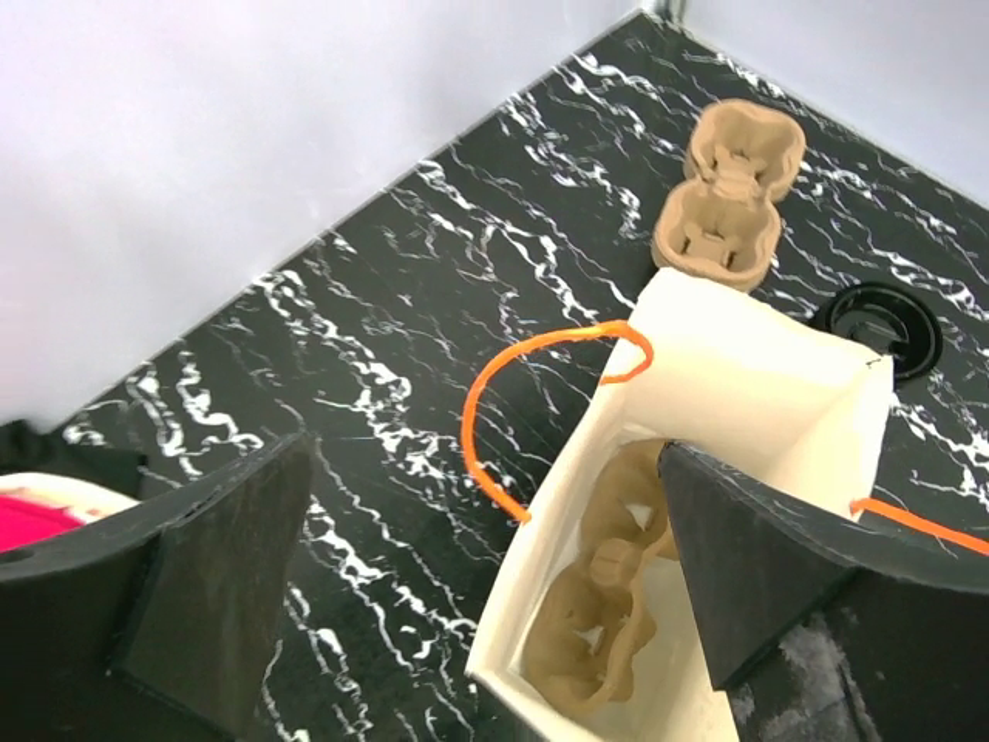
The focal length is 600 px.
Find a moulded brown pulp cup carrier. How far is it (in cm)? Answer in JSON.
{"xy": [747, 138], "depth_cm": 62.2}
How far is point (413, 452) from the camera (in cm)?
55.0
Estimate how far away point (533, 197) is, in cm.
66.6
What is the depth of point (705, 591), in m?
0.120
